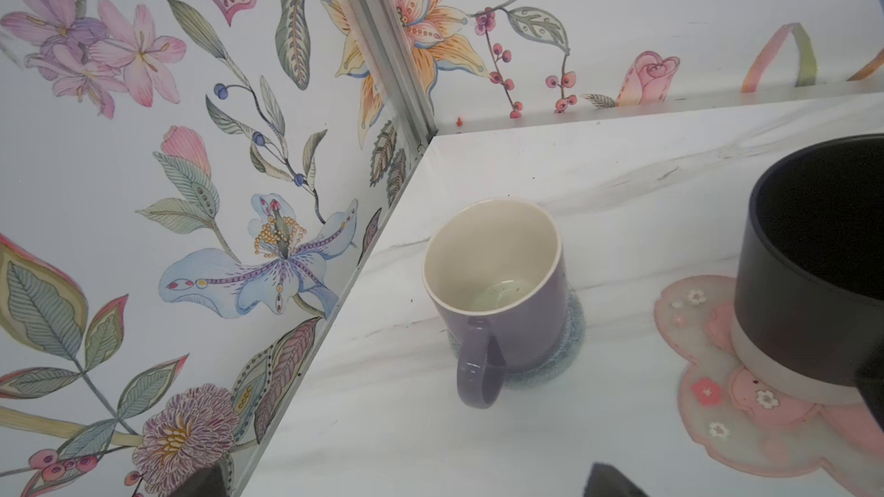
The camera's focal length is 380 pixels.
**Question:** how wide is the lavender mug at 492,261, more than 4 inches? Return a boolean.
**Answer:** False

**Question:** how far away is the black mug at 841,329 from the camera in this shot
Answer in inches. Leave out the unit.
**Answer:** 5.9

